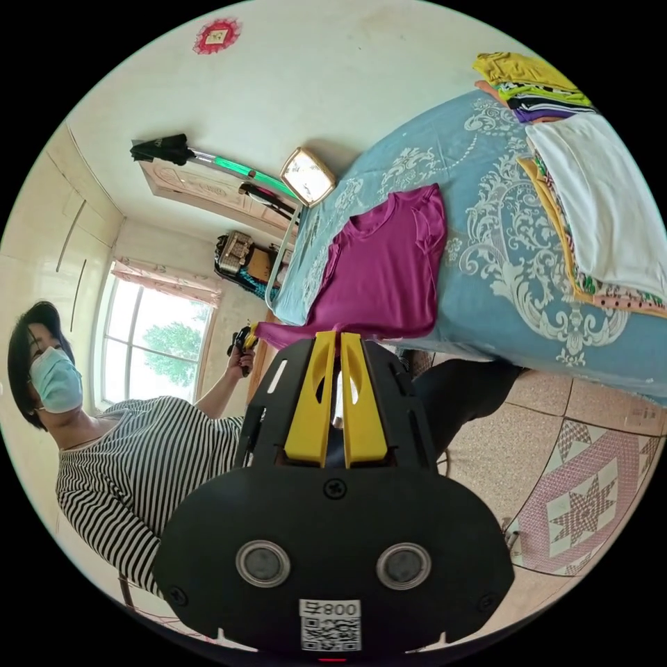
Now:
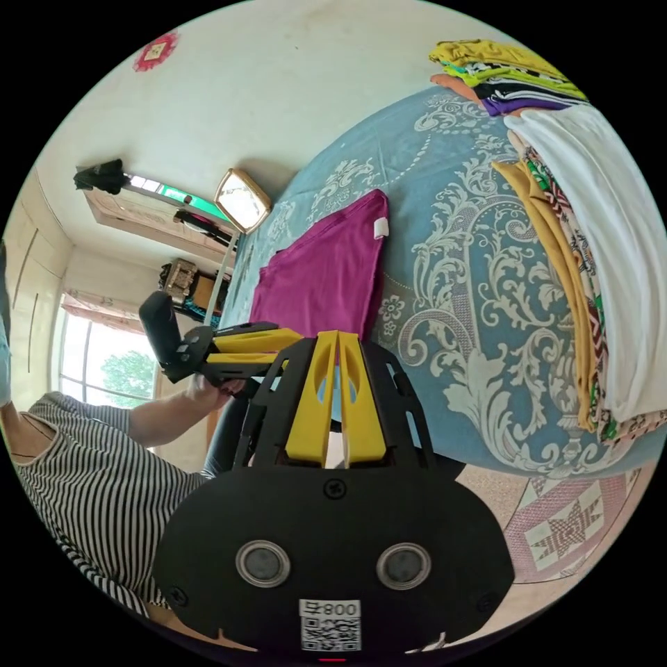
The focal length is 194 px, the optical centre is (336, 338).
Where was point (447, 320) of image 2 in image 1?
[490, 248]
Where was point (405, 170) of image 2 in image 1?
[459, 160]
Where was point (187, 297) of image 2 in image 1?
[243, 267]
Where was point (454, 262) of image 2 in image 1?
[492, 217]
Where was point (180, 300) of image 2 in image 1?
[236, 269]
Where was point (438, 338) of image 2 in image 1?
[484, 258]
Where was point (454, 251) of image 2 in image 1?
[492, 212]
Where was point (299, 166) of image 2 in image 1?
[363, 149]
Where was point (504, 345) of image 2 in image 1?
[522, 259]
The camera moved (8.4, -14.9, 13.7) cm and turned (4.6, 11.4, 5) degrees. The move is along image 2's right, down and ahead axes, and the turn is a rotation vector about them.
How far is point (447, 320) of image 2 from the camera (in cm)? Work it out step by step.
Match in image 1: (490, 248)
Lens distortion: too large to triangulate
Depth by eye ≈ 21.3 cm
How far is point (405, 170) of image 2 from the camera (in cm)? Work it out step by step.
Match in image 1: (459, 160)
Lens distortion: too large to triangulate
Depth by eye ≈ 31.5 cm
